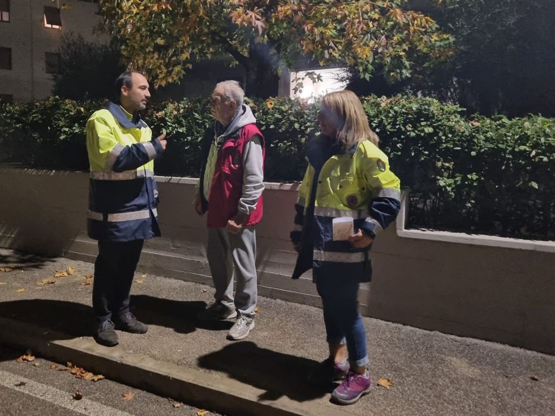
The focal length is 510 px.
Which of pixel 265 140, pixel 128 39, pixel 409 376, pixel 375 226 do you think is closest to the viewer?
pixel 375 226

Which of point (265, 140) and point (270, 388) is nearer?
point (270, 388)

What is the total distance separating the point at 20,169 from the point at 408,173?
5.30 metres

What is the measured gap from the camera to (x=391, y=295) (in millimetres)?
4551

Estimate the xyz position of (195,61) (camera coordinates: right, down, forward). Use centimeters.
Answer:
(-187, -336, 1178)

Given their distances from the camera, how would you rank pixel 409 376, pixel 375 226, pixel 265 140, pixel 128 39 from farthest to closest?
pixel 128 39, pixel 265 140, pixel 409 376, pixel 375 226

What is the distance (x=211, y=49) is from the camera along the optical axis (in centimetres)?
700

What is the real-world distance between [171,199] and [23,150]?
3183 millimetres

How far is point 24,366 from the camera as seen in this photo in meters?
4.01

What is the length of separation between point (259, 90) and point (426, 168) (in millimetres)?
2953

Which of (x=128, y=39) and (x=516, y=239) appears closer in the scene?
(x=516, y=239)

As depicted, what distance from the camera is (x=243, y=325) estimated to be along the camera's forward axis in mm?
4234

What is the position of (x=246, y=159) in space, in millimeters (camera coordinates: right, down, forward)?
(-236, -374, 3961)

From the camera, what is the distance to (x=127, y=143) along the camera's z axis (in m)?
3.88

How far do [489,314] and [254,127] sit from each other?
2414mm

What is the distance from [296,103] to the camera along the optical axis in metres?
5.27

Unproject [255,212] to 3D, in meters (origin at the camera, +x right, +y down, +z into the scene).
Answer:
(-0.18, 0.03, 4.16)

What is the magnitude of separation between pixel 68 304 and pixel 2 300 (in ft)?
2.27

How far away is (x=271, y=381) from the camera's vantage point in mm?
3480

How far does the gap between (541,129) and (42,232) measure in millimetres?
6052

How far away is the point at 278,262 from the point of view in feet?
16.9

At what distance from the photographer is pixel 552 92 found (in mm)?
6391

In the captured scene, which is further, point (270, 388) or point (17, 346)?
point (17, 346)
